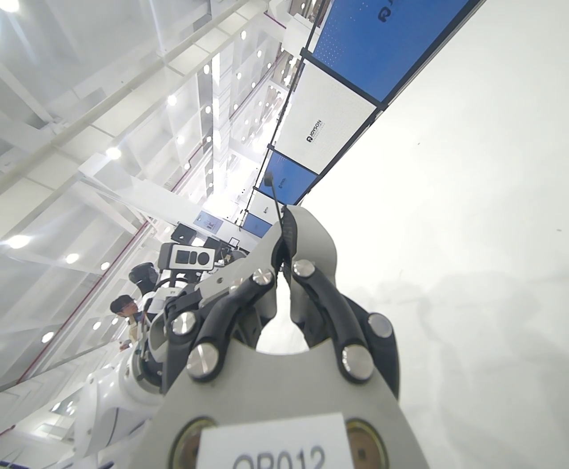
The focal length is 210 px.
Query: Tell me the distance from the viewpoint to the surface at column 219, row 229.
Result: around 556.0 centimeters
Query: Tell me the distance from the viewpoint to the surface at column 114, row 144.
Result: around 496.3 centimeters
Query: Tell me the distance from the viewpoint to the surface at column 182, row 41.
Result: around 608.7 centimeters
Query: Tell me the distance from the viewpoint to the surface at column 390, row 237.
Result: around 22.5 centimeters
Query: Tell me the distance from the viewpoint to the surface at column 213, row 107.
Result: around 747.8 centimeters
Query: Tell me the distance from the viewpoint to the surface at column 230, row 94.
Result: around 759.1 centimeters
